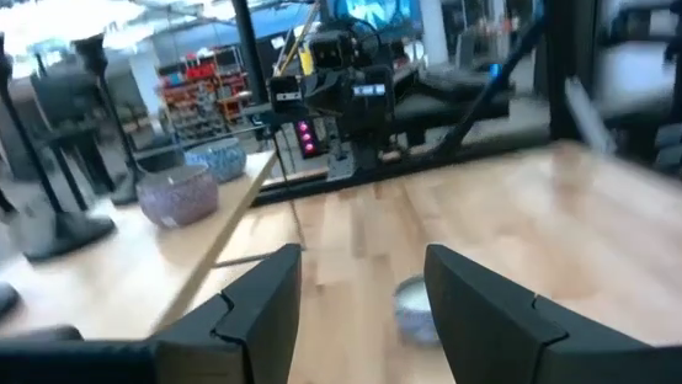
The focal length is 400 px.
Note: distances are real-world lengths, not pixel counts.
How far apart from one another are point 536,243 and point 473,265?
0.422m

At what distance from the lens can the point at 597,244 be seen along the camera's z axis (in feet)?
1.425

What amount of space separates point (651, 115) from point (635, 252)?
449 millimetres

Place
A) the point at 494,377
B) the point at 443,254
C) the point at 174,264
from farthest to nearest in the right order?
the point at 174,264 > the point at 443,254 > the point at 494,377

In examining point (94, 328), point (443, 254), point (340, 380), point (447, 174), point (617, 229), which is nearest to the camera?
point (443, 254)

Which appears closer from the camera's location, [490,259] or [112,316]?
[112,316]

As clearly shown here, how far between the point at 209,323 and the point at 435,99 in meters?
1.134

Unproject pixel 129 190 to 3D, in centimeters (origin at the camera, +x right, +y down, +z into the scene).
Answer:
(-23.9, -0.2, 44.1)

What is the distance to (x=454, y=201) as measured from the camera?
24.22 inches

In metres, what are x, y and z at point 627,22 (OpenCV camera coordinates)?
(0.620, -0.367, 0.875)

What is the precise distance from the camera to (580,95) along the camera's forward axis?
2.303 feet

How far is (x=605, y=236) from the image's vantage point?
443mm

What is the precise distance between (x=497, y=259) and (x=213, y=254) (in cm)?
32.2

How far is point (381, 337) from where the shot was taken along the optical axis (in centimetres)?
37.1

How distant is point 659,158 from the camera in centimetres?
75.2

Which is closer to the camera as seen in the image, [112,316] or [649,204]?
[112,316]

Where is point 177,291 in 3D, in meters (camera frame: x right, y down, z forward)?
(-0.092, 0.056, 0.221)

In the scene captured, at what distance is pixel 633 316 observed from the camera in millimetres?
330

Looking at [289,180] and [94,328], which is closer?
[94,328]

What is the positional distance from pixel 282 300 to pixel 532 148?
78.0 cm

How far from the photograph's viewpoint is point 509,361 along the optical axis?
0.222 feet

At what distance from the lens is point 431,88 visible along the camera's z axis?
3.775 ft

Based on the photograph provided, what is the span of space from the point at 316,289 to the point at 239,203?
0.556 feet
